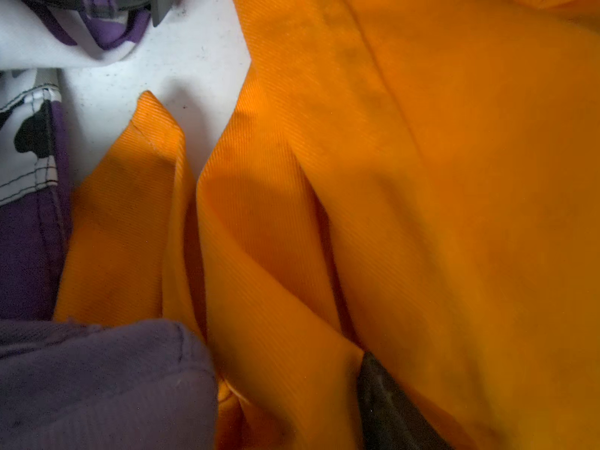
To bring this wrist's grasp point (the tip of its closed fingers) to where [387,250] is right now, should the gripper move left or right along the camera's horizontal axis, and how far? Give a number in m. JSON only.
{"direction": "right", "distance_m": 0.036}

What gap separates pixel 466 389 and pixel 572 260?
52 millimetres

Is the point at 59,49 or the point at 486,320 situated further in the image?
the point at 59,49

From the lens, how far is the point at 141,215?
0.121 metres

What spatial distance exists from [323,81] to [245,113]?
40mm

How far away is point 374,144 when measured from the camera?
0.095 metres

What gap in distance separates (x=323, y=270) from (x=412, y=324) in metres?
0.035

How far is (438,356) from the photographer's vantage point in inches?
3.47

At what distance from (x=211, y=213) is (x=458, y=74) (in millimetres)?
107

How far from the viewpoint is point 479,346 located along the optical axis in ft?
0.281

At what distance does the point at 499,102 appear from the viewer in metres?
0.098

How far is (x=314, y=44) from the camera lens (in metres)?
0.103

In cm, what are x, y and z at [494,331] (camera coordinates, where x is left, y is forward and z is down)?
(-6.2, 8.6, 3.2)

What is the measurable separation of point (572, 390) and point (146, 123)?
0.630 ft

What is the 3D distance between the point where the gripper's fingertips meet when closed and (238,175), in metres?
0.074

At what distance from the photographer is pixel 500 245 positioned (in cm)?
9.1

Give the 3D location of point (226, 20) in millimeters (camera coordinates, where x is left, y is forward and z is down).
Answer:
(42, 137, -107)

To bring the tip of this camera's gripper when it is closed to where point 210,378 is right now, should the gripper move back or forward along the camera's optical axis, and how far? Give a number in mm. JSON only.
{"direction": "back", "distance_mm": 28}

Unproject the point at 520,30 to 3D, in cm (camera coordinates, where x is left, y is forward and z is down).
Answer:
(-8.2, 10.0, -6.8)

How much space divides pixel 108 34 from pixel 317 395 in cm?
18.3

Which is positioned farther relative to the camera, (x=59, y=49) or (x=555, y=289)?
(x=59, y=49)

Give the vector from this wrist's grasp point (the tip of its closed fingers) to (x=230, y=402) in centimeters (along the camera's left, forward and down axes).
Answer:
(1.9, -0.7, 0.9)

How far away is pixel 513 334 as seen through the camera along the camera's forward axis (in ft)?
0.284

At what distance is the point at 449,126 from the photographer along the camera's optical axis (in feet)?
0.321
